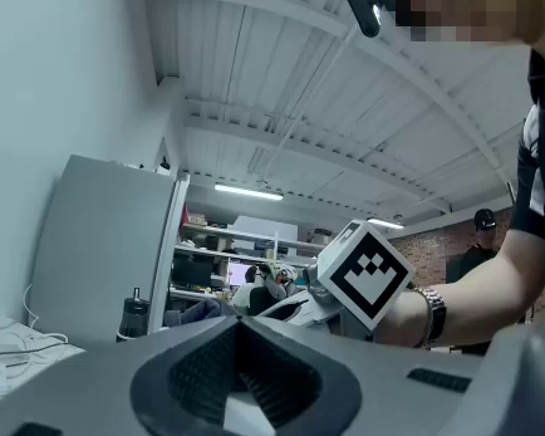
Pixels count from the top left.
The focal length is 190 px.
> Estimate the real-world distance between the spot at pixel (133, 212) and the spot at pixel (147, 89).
about 1.36 meters
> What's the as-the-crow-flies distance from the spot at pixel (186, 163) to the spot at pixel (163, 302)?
about 3.16 meters
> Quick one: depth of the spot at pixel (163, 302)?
about 0.60 meters
